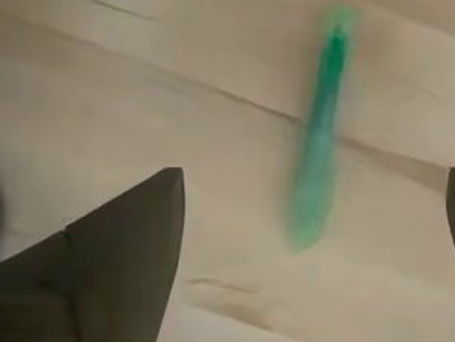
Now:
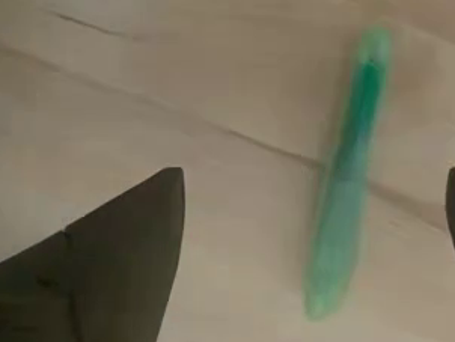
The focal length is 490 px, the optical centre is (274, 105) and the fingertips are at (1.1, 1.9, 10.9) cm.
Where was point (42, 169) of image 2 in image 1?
[75, 128]
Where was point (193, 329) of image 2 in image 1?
[198, 263]
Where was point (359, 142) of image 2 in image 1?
[329, 100]
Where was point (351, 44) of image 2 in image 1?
[322, 20]
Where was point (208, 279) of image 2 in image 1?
[209, 219]
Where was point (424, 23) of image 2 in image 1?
[383, 2]
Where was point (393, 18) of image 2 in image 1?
out of view
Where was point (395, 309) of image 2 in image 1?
[365, 244]
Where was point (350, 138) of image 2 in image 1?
[322, 98]
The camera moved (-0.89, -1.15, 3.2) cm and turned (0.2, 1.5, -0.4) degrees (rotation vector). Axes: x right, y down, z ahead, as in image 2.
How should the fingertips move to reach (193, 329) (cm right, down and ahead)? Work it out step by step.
Match in image 1: (198, 263)
Lens distortion: small
With the camera's turn undone = (198, 263) rotated by (-0.2, -1.5, 0.4) degrees = (184, 265)
Shift in y = 265 - 329 = -64 px
Pixels from centre = 265 - 105 = 160 px
Depth = (focal length · move down - pixels from centre · move ahead) / shift = (490 · (-1.15) - 160 · 3.2) / (-64) = (-563.5 - 512) / (-64) = -1075.5 / (-64) = 16.8 cm
Right of the camera = (x - centre x) · depth / focal length = (193 - 274) · 16.8 / 490 = -2.8 cm
Down from the camera = (y - centre y) · depth / focal length = (329 - 105) · 16.8 / 490 = 7.7 cm
From the fingertips = (right, down, depth) - fingertips = (-2.8, 7.7, 16.8) - (1.1, 1.9, 10.9) = (-3.9, 5.8, 5.9) cm
Between the fingers? no
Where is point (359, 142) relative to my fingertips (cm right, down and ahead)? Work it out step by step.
Match in image 1: (329, 100)
Lens distortion: small
With the camera's turn undone = (329, 100) rotated by (-0.2, -1.5, 0.4) degrees = (316, 102)
Shift in x = 316 - 359 = -43 px
Pixels from centre = 316 - 274 = 42 px
Depth = (focal length · move right - pixels from centre · move ahead) / shift = (490 · (-0.89) - 42 · 3.2) / (-43) = (-436.1 - 134.4) / (-43) = -570.5 / (-43) = 13.3 cm
Right of the camera = (x - centre x) · depth / focal length = (359 - 274) · 13.3 / 490 = 2.3 cm
Down from the camera = (y - centre y) · depth / focal length = (142 - 105) · 13.3 / 490 = 1.0 cm
From the fingertips = (right, down, depth) - fingertips = (2.3, 1.0, 13.3) - (1.1, 1.9, 10.9) = (1.2, -0.9, 2.4) cm
Between the fingers? no
